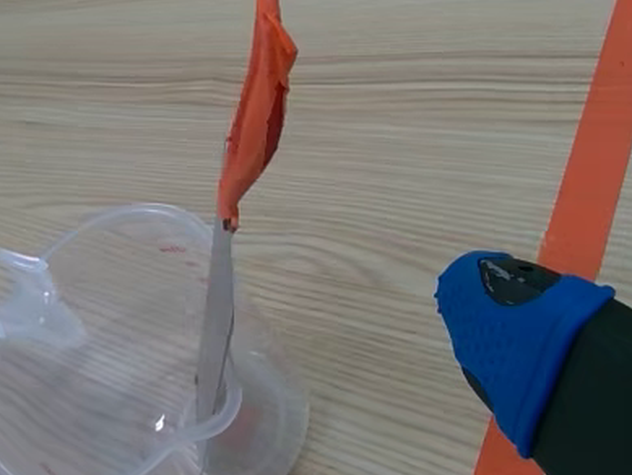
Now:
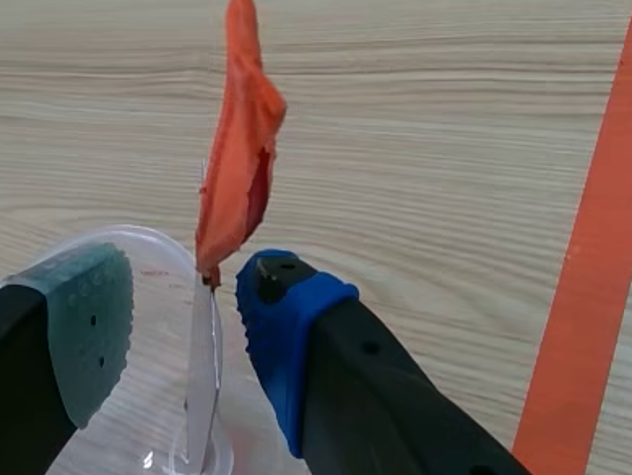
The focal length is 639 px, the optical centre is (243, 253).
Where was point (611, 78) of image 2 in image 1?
[587, 89]
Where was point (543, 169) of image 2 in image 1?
[524, 169]
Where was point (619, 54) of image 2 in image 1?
[595, 67]
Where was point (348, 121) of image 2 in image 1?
[349, 126]
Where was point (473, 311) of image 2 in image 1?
hidden
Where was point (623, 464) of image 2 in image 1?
hidden
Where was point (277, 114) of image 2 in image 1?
[290, 54]
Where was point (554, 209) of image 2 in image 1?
[534, 203]
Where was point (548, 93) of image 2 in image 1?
[530, 101]
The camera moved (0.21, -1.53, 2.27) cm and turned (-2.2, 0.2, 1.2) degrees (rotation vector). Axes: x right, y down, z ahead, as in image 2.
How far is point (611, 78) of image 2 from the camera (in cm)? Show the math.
Same point in image 1: (587, 89)
Lens distortion: small
With the camera's turn undone = (587, 89) rotated by (2.2, -0.2, -1.2) degrees = (584, 56)
Disparity in x = 584 - 611 = -27 px
Pixels from centre = 584 - 243 = 341 px
Depth = (focal length · move right - pixels from centre · move ahead) / disparity = (639 · 0.21 - 341 · 2.27) / (-27) = (134.19 - 774.07) / (-27) = -639.88 / (-27) = 23.7 cm
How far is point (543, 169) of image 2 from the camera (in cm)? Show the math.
Same point in image 1: (524, 169)
Lens distortion: small
With the camera's turn undone = (524, 169) rotated by (2.2, -0.2, -1.2) degrees = (521, 138)
Disparity in y = 138 - 169 = -31 px
Pixels from centre = 138 - 253 = -115 px
Depth = (focal length · move down - pixels from centre · move ahead) / disparity = (639 · (-1.53) - (-115) · 2.27) / (-31) = (-977.67 - (-261.05)) / (-31) = -716.62 / (-31) = 23.1 cm
